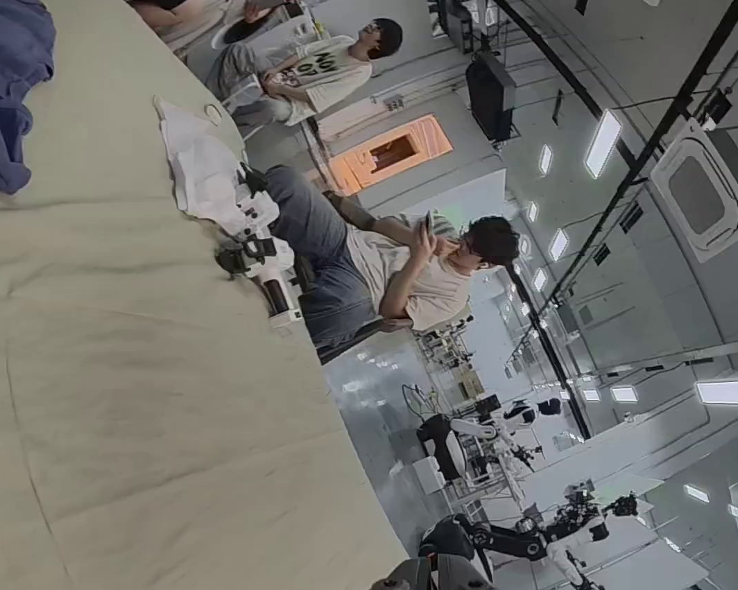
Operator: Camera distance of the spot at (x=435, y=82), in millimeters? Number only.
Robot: 7121
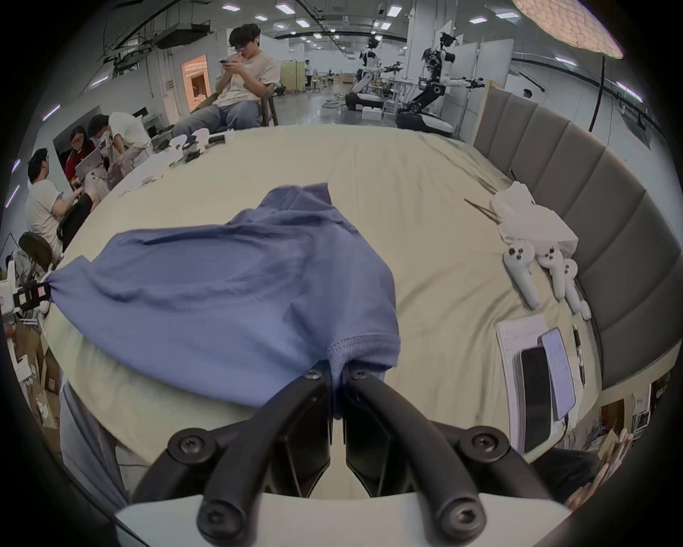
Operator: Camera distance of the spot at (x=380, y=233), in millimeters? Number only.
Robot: 334
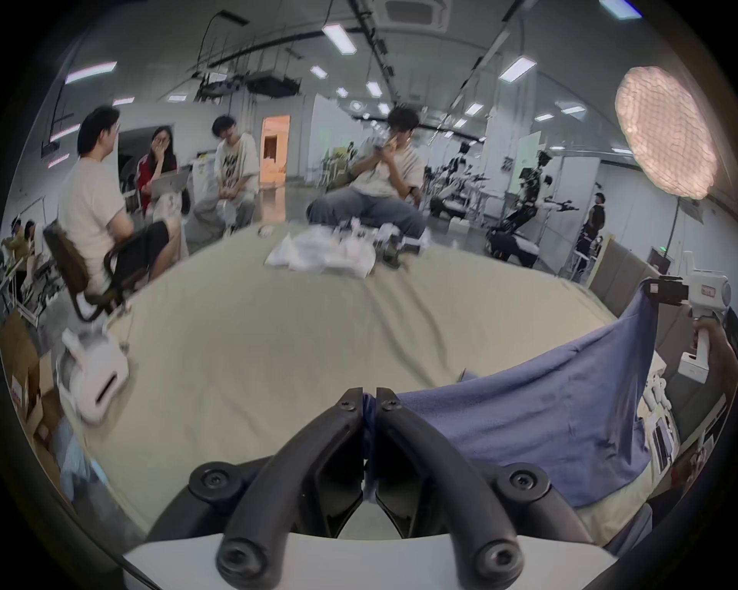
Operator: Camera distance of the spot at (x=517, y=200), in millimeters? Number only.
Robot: 2172
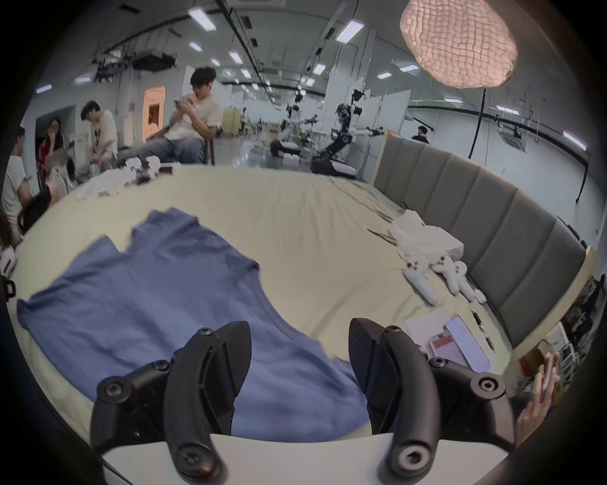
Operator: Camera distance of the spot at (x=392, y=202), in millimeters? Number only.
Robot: 841
